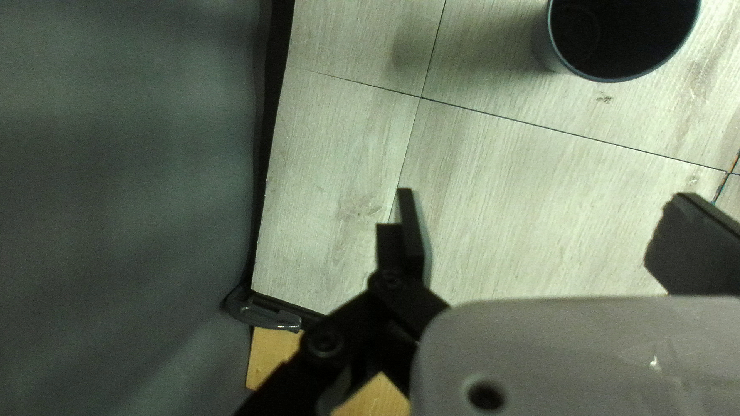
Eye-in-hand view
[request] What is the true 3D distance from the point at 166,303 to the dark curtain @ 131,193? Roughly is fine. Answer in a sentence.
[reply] It comes to 13 cm.
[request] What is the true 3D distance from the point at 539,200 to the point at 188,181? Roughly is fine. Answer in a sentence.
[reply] It comes to 36 cm.
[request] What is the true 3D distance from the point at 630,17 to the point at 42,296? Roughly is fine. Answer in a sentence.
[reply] It comes to 49 cm.
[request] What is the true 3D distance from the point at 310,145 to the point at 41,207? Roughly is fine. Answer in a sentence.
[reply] It comes to 26 cm.
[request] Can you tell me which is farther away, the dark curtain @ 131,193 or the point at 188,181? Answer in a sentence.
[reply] I think the point at 188,181.
